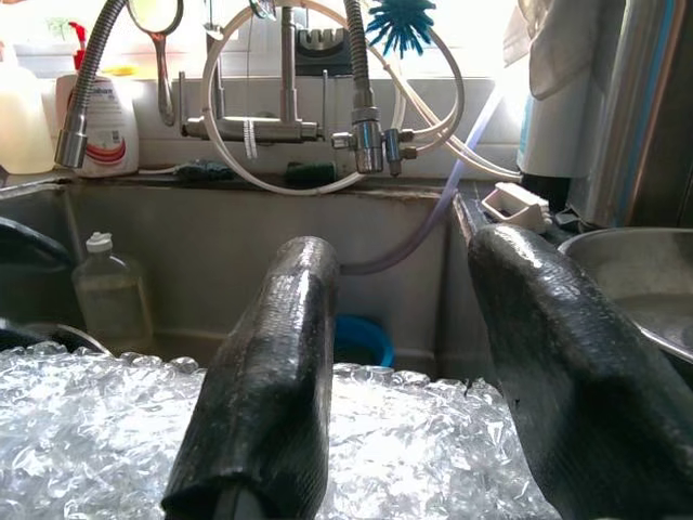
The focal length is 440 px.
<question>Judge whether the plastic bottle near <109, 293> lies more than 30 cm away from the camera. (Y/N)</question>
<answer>Y</answer>
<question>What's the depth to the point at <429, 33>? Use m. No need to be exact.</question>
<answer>0.36 m</answer>
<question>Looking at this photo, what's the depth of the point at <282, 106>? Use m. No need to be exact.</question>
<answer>0.52 m</answer>
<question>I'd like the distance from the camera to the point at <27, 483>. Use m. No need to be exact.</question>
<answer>0.09 m</answer>
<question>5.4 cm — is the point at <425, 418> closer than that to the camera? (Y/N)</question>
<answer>N</answer>
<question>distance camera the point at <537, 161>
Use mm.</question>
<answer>402 mm</answer>
